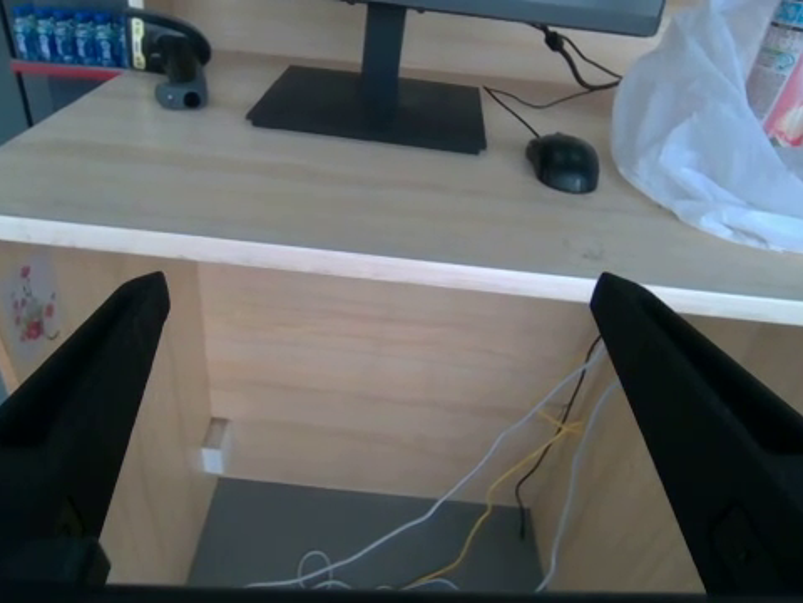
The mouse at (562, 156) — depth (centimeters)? 45.7 cm.
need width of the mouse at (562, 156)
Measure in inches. 2.6 in.
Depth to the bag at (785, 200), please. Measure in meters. 0.395 m.
